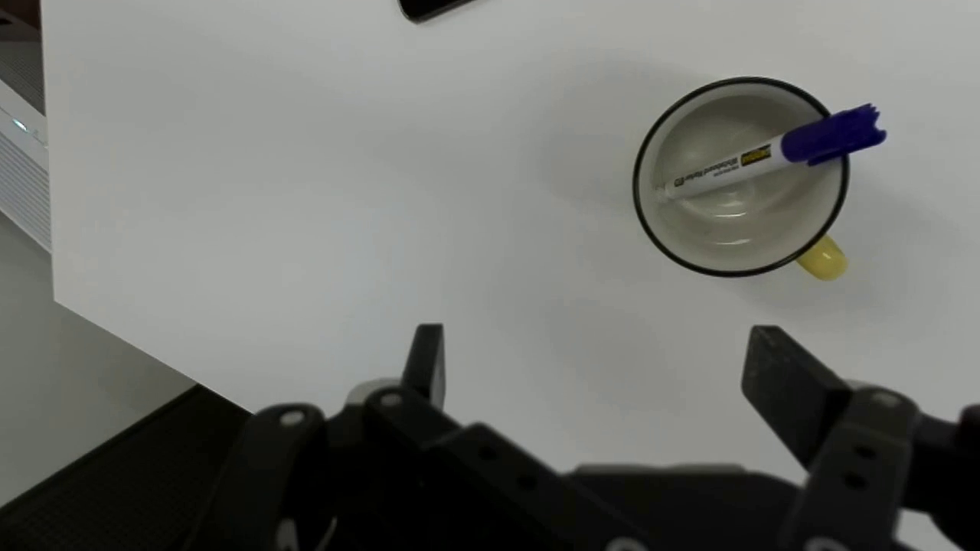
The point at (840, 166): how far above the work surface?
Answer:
Approximately 8.3 cm.
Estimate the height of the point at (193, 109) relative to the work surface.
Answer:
Approximately 0.0 cm.
